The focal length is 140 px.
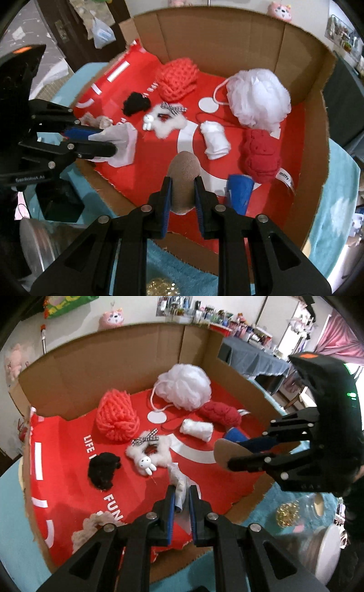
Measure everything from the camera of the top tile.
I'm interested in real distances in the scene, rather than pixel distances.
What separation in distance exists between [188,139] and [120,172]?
0.339ft

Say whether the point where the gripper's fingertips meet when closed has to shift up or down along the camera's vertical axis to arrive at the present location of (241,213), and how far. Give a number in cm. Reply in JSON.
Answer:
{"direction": "down", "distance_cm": 3.3}

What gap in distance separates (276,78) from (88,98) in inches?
12.11

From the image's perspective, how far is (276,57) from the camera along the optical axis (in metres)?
0.137

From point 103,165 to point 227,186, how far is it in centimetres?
16.6

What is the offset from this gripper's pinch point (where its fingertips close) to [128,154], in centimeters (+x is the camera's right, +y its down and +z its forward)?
(-5.9, -2.6, 1.8)

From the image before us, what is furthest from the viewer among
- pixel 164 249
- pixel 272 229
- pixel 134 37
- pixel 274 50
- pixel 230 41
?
pixel 134 37

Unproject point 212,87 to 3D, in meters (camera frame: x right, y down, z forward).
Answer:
(0.054, -0.099, 0.224)

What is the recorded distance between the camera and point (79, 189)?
0.596 ft

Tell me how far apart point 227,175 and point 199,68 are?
0.204 metres

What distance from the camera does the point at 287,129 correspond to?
168 millimetres

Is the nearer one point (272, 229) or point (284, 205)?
point (272, 229)

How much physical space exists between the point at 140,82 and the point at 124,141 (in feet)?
0.569

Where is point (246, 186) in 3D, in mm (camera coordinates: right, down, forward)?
(69, 43, 132)

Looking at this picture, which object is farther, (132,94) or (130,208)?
(132,94)

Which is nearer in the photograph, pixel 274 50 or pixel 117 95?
pixel 274 50

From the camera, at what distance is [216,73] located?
0.232 meters

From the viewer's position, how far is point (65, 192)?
0.505ft

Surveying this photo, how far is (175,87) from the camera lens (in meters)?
0.190

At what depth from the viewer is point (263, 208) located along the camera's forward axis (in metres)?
0.131

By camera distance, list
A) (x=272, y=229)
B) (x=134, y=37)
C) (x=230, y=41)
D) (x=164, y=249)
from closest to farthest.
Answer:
(x=272, y=229)
(x=164, y=249)
(x=230, y=41)
(x=134, y=37)

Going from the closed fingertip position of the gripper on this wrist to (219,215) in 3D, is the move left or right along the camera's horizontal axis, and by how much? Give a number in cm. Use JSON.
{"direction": "right", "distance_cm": 2.1}

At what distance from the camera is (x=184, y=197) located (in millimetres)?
111

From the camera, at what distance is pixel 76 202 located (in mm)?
159

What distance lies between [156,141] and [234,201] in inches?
5.01

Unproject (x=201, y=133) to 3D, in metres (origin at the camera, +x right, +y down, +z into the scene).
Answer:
(0.029, -0.016, 0.187)

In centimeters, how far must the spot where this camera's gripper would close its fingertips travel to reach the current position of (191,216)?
4.5
